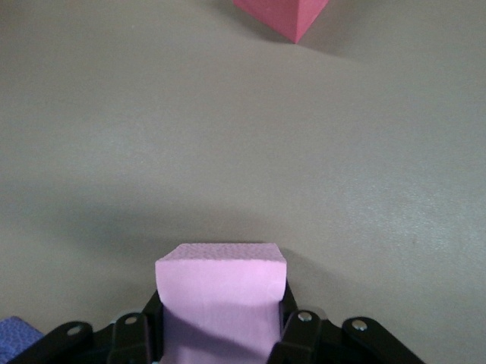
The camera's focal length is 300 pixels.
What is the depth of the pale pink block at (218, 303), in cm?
12.8
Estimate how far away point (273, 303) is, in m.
0.124
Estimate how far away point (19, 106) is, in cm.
23.3
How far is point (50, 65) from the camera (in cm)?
23.4
